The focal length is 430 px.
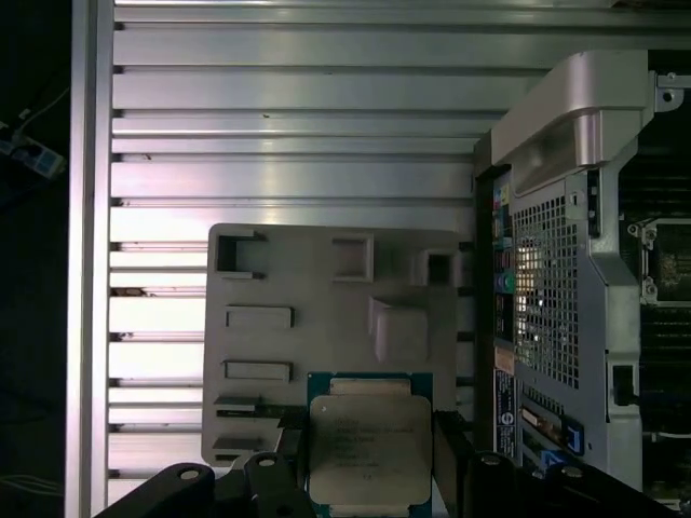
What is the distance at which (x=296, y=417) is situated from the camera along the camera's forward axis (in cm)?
14.4

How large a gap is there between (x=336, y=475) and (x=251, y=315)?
0.228m

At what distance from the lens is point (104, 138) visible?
0.376 metres

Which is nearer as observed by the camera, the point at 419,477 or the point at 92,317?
the point at 419,477

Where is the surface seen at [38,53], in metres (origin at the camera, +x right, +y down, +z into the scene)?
(-0.872, -0.599, 1.200)

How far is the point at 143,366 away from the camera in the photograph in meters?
0.373

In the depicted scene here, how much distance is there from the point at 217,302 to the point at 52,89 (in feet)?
4.008

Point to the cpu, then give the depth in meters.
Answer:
(369, 432), 0.145 meters

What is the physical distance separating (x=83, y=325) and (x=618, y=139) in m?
0.417

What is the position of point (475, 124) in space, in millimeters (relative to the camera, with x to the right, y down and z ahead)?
(117, -125, 381)

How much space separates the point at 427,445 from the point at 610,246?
6.09 inches

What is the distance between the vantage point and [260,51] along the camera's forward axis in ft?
1.248

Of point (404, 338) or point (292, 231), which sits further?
point (292, 231)

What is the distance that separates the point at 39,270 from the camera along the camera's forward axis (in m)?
1.176

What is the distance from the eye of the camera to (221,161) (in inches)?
14.89

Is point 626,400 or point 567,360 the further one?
point 567,360

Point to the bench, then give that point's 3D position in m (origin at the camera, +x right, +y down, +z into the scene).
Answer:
(270, 108), at (-0.067, -0.139, 0.380)

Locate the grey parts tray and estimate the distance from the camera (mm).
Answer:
[324,286], 369 mm

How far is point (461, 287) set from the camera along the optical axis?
0.377 metres

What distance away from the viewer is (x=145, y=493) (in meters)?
0.090
